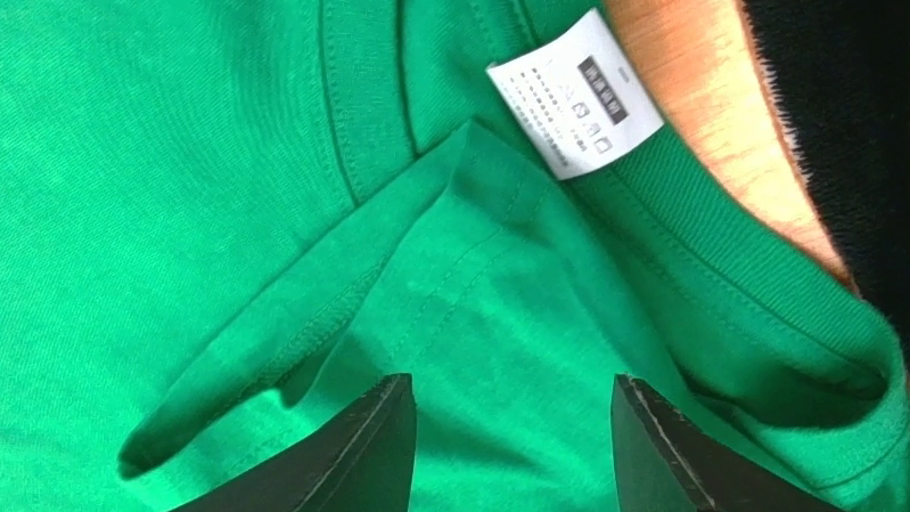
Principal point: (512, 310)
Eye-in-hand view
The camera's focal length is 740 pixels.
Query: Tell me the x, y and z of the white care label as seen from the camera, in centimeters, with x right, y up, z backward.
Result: (1.3, 4.9, -16.4)
